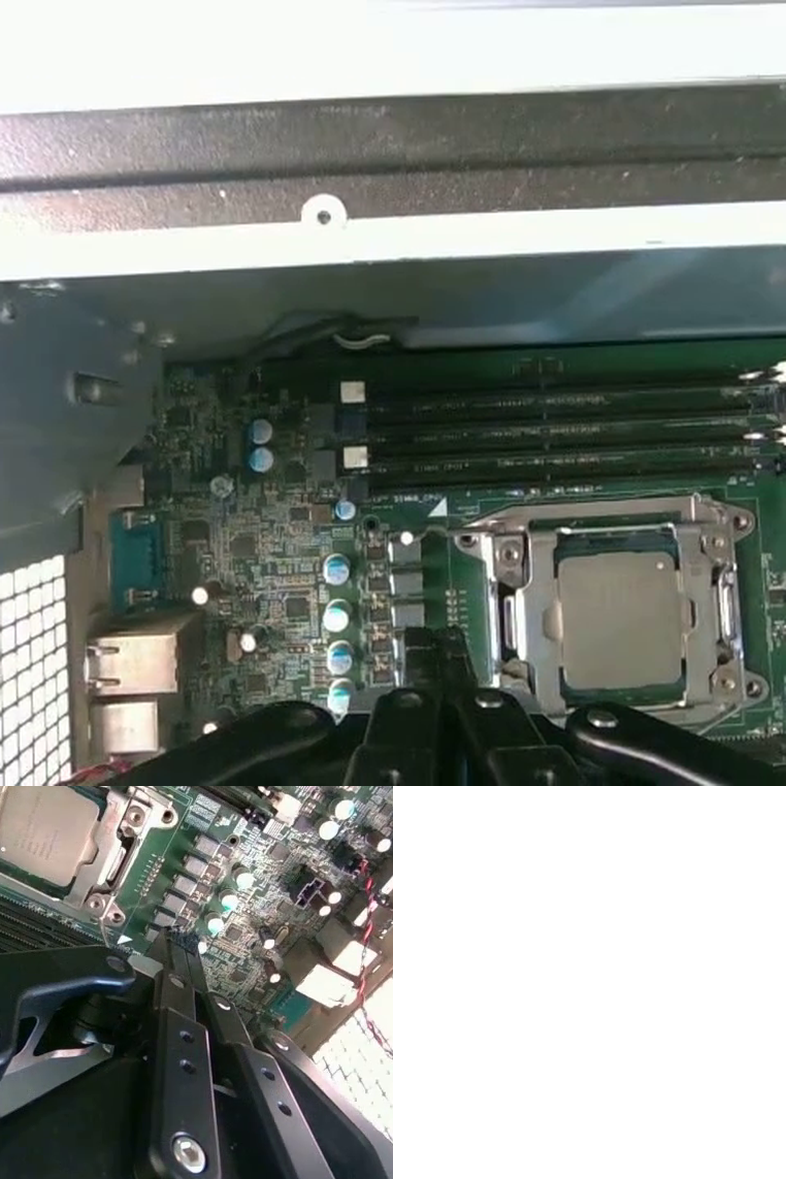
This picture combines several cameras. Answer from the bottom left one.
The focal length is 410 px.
Please work out how wide the cpu seen at x=41, y=821 is. Round it.

~0.04 m

Estimate how far from the lens the cpu seen at x=41, y=821 is. Round it.

~0.18 m

